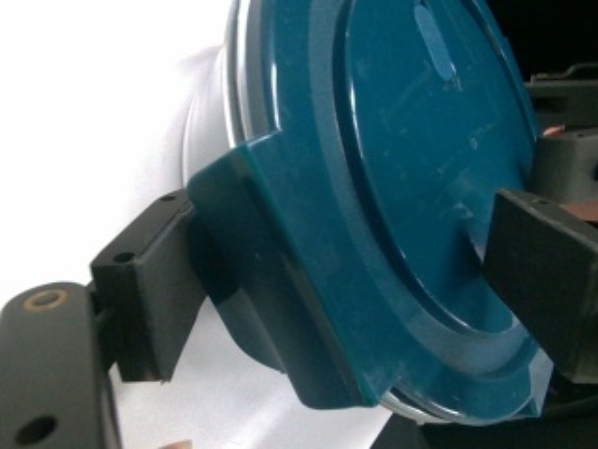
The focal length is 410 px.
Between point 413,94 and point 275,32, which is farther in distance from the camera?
point 413,94

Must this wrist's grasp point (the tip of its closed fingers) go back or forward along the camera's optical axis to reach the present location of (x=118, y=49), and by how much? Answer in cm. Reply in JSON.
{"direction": "forward", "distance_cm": 2.0}

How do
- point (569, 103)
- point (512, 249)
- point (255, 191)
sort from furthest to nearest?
1. point (569, 103)
2. point (512, 249)
3. point (255, 191)

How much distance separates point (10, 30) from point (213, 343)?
0.334 feet

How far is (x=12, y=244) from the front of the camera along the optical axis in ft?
0.33

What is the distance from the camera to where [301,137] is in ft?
0.23

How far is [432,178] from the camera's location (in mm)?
95

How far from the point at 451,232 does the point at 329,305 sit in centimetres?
4.1

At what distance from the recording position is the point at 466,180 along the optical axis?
0.341ft

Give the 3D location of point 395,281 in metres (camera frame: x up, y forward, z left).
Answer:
(-0.011, 0.078, -0.019)

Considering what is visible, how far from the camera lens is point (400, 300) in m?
0.08

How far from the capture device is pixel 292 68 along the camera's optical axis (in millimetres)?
71

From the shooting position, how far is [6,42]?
4.28 inches

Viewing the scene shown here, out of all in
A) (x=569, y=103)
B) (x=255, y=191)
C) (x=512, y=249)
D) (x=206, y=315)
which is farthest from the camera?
(x=569, y=103)

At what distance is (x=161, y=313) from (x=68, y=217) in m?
0.05

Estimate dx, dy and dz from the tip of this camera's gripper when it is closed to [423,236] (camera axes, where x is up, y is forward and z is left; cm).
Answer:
(-0.7, -2.3, -1.5)

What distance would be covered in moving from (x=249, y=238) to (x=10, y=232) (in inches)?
2.68

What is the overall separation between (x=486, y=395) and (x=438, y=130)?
0.06 metres

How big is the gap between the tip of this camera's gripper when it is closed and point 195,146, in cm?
4.5

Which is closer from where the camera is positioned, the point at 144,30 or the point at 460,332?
the point at 460,332

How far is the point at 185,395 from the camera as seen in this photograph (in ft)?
0.39

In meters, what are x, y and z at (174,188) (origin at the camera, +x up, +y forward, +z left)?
(0.011, 0.130, 0.039)

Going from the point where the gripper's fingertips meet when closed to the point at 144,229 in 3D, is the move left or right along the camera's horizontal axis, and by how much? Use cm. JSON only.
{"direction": "left", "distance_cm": 4.0}

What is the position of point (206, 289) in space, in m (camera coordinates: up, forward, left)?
(-0.015, 0.095, 0.021)

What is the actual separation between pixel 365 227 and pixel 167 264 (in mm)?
37

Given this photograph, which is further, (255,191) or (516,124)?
(516,124)

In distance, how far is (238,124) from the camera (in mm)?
74
